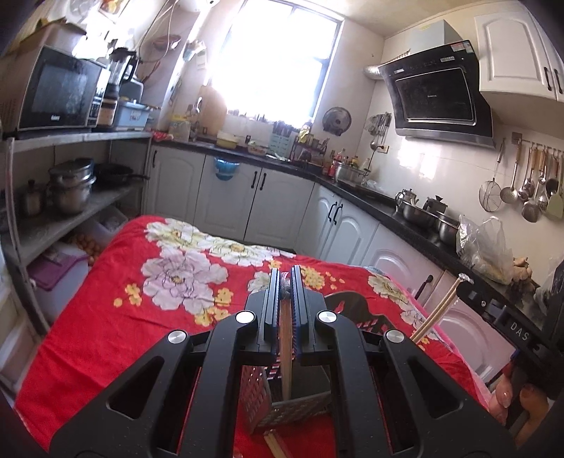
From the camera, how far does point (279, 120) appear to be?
1940 mm

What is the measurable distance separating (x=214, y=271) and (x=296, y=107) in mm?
2036

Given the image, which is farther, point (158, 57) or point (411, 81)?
point (158, 57)

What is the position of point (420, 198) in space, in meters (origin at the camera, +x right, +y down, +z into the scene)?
(0.938, -0.178, 1.248)

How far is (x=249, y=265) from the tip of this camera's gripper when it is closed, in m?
0.339

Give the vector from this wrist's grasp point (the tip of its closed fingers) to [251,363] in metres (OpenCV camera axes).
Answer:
(-0.011, 0.017, -0.062)

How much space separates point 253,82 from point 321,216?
59.26 inches

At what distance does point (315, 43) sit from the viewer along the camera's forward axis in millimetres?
1741

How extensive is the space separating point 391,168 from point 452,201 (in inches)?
27.54

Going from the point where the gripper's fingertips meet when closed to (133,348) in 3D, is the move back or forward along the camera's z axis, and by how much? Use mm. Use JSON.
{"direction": "forward", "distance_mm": 68}

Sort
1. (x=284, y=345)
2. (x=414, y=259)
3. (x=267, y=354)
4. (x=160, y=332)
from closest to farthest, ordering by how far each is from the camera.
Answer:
(x=267, y=354)
(x=284, y=345)
(x=160, y=332)
(x=414, y=259)

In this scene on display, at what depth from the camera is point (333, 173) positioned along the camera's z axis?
69.22 inches

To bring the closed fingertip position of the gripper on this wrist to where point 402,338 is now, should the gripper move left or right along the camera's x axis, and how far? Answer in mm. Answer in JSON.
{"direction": "right", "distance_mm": 45}

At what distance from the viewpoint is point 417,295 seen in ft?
1.868

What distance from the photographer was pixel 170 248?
0.413 meters

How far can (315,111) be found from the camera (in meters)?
1.958

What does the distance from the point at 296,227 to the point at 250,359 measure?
5.461ft

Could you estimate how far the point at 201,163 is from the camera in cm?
141.0

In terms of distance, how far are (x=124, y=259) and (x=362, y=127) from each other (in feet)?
7.658

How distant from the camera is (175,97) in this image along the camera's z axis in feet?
5.208

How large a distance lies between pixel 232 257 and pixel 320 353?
0.421 metres

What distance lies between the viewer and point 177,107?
1.648m

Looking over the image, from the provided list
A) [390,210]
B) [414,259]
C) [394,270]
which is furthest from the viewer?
[390,210]

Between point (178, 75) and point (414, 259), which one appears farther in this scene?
point (178, 75)

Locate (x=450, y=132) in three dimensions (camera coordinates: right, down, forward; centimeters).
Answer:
(101.8, -55.9, 92.7)

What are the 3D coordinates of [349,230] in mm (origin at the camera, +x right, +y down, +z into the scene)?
(352, 31, 1092)

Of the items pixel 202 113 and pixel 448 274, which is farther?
pixel 202 113
